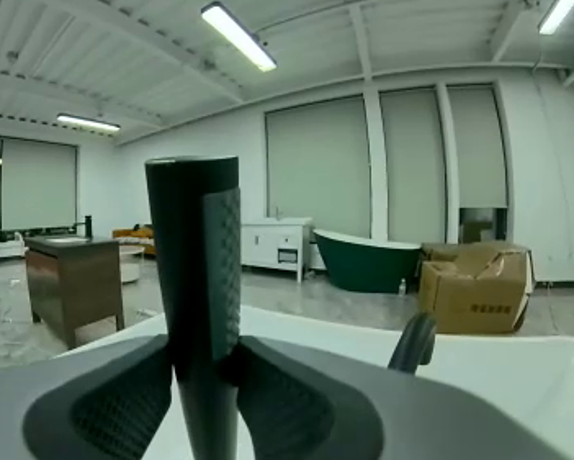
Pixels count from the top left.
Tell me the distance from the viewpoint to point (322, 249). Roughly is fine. ~126 in
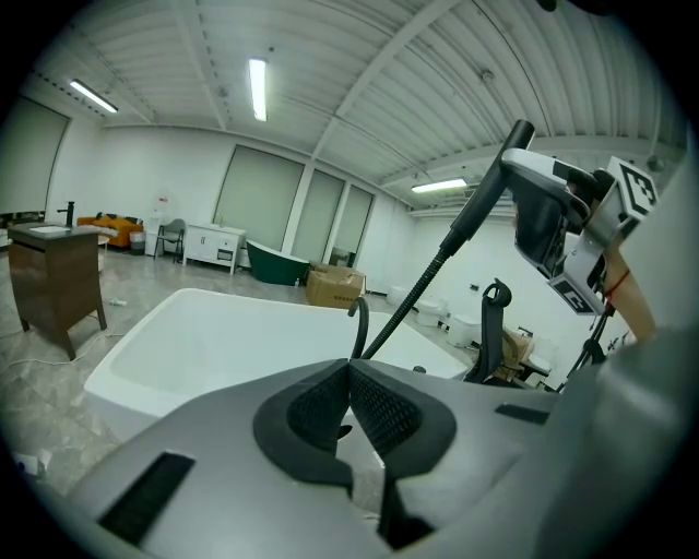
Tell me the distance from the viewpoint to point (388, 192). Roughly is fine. ~151 in
